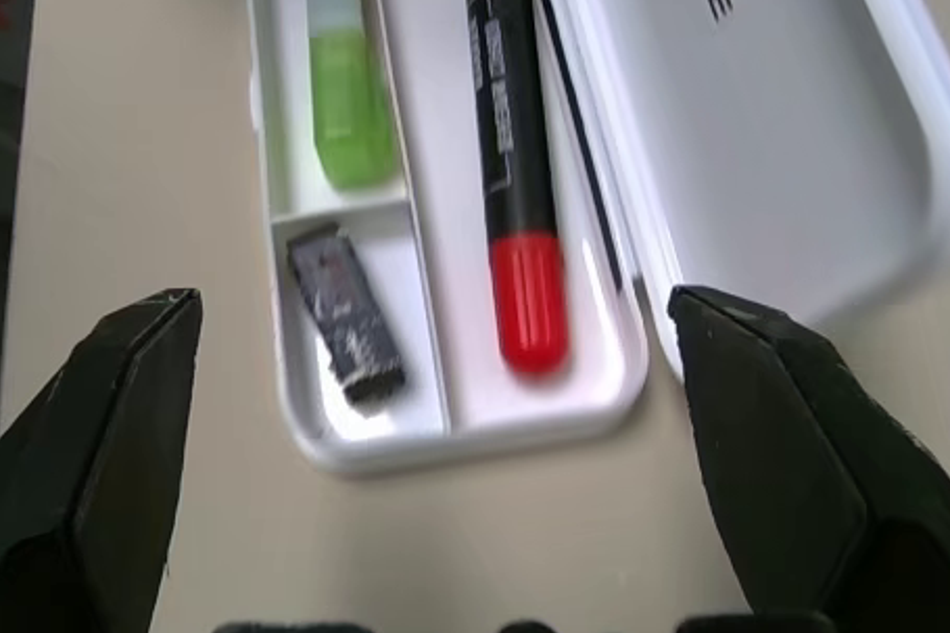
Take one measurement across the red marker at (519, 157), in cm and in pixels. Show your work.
True size ≈ 1.6 cm
Endpoints: (483, 161), (547, 154)
Size in pixels = √((547 − 483)² + (161 − 154)²) = 64 px
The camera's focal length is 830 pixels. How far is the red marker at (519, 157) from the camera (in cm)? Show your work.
Distance from the camera = focal length × true size / size in pixels = 830 × 1.6 / 64 = 20.8 cm
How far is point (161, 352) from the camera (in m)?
0.105
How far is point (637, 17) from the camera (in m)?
0.202
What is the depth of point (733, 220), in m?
0.166
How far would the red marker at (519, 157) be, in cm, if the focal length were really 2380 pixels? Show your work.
Distance from the camera = focal length × true size / size in pixels = 2380 × 1.6 / 64 = 59.5 cm
